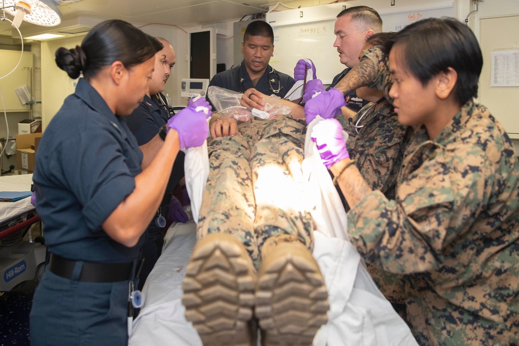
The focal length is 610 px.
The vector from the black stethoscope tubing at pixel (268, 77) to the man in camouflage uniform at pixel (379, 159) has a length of 1.30 metres.
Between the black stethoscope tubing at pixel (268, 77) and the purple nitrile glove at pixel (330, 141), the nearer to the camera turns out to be the purple nitrile glove.
